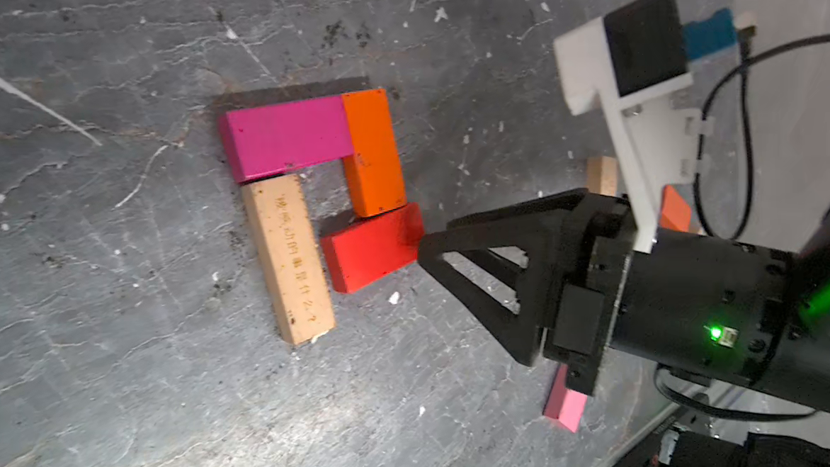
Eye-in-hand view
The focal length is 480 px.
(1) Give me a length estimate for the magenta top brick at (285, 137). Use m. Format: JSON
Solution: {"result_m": 0.063}
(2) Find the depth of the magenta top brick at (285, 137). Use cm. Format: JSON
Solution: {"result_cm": 22.3}
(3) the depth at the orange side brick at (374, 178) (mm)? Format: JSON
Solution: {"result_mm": 255}
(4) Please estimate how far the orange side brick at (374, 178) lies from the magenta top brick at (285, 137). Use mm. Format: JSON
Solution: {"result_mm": 53}
